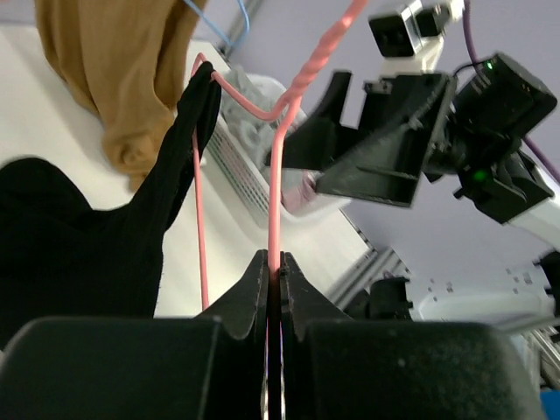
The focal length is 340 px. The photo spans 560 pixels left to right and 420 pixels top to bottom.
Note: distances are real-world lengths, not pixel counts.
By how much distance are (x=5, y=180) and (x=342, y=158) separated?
1.424 ft

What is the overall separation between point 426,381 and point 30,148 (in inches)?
23.60

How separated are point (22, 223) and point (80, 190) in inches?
3.18

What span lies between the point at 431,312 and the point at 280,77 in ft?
2.324

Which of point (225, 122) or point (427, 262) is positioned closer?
point (225, 122)

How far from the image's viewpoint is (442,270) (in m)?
0.849

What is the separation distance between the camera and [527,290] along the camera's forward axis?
0.476m

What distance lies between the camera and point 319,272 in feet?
2.315

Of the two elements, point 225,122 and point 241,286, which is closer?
point 241,286

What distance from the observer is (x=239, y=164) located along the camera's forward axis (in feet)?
2.030

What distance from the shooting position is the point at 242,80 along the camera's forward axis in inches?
28.20

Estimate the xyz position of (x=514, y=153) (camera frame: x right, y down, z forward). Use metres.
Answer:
(0.240, -0.061, 0.347)

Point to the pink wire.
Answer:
(276, 188)

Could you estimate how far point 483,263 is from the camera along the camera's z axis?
78.4 centimetres

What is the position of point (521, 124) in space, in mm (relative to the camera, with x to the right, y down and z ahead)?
(215, -79, 301)

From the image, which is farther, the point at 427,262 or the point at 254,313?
the point at 427,262

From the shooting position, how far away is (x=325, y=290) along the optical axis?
689mm

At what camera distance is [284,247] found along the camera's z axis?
2.245 ft
